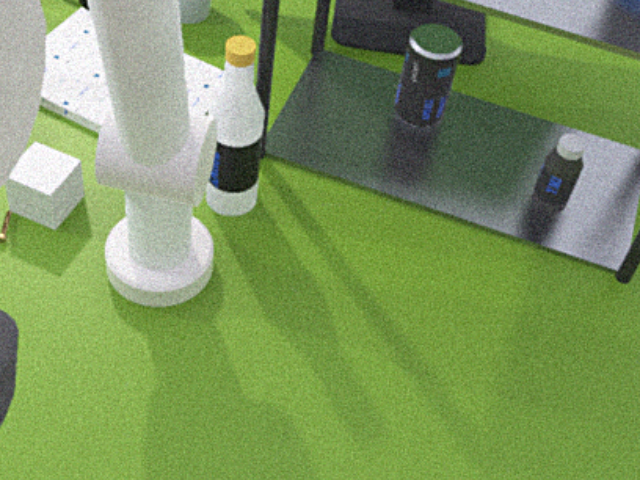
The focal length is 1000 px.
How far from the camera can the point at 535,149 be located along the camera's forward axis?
1273 mm

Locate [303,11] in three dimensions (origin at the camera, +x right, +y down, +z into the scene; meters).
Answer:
(-0.023, -0.328, 1.416)

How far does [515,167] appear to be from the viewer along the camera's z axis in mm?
1249

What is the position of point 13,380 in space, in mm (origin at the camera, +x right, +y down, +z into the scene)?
(-151, 69, 494)

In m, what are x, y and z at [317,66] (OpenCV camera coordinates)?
(-0.003, -0.233, 1.330)

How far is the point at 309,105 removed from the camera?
50.38 inches

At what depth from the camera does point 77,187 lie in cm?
112.8

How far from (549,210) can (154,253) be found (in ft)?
1.59

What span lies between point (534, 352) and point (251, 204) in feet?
1.18

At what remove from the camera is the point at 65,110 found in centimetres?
122.2

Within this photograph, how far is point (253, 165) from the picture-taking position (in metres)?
1.11

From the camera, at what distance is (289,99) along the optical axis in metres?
1.28

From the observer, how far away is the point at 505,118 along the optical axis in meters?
1.30

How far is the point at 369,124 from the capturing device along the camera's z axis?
126.9cm
